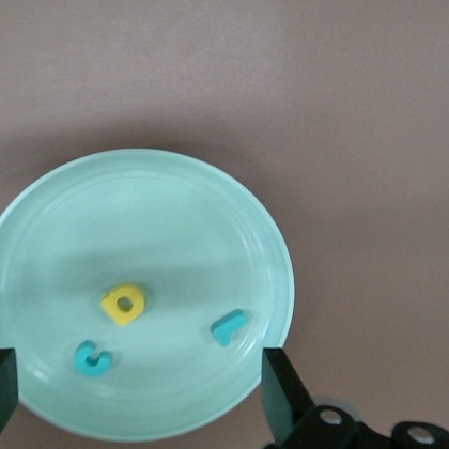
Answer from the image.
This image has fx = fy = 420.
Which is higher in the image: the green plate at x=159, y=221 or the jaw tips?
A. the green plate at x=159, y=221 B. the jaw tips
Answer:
A
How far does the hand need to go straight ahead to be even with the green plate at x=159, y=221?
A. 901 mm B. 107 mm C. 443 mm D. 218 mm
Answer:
B
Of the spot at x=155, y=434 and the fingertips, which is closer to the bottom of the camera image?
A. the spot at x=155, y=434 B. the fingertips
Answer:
A
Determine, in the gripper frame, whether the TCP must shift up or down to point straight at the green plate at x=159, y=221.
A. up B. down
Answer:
A
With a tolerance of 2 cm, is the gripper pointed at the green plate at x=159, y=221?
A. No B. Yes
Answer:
A
